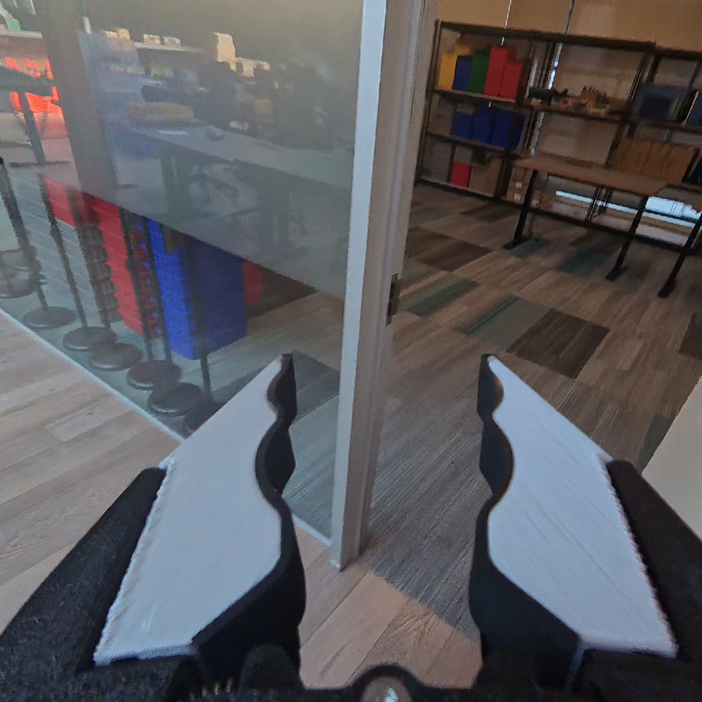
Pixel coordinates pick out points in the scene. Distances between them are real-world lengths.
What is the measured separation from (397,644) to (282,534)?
4.905 ft

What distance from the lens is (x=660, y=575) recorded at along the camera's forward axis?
0.206 feet

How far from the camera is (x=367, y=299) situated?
101.4 centimetres

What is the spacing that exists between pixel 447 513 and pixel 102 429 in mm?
1508

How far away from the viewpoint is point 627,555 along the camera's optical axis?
6.6cm

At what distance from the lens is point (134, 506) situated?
0.083m

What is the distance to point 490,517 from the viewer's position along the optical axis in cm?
7.5

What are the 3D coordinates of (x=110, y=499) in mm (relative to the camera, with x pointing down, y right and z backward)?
(563, -872, -1730)

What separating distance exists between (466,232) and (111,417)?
4.068 metres

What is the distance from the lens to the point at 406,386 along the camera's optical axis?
8.179ft

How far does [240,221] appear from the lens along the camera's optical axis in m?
1.250

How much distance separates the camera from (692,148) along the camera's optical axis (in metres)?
4.946

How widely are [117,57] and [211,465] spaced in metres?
1.555

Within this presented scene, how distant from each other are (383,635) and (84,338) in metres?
1.986

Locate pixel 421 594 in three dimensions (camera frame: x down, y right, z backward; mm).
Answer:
(814, 239, -1432)

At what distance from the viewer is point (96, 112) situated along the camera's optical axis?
1514 millimetres

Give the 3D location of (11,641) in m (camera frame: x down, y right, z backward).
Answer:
(0.039, -0.045, -0.061)
